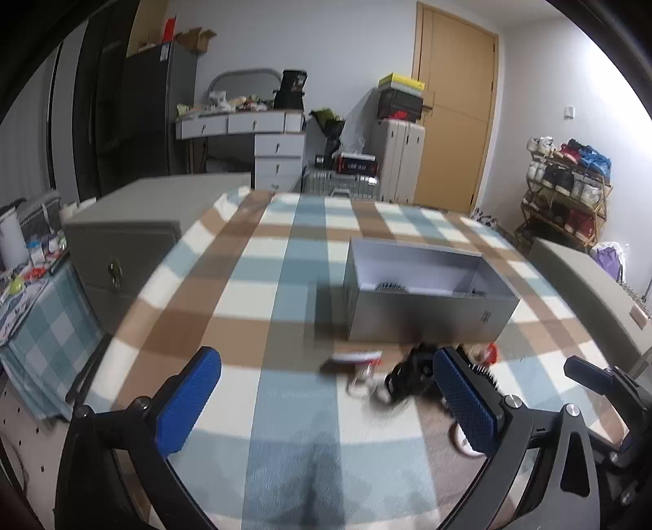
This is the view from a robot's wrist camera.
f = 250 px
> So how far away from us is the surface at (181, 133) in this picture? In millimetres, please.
roughly 1370 mm
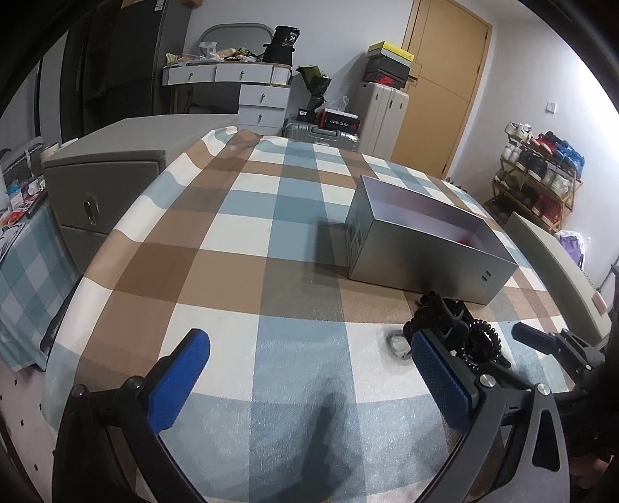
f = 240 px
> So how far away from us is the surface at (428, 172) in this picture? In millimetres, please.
roughly 2187 mm
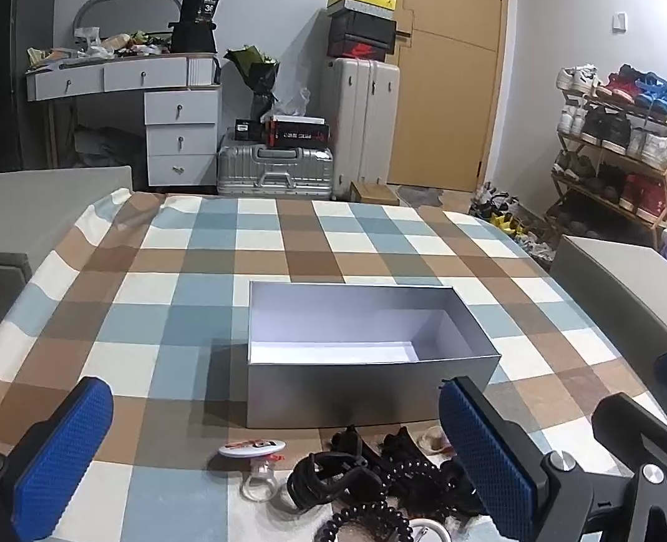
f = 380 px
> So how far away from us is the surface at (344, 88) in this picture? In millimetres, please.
roughly 1584 mm
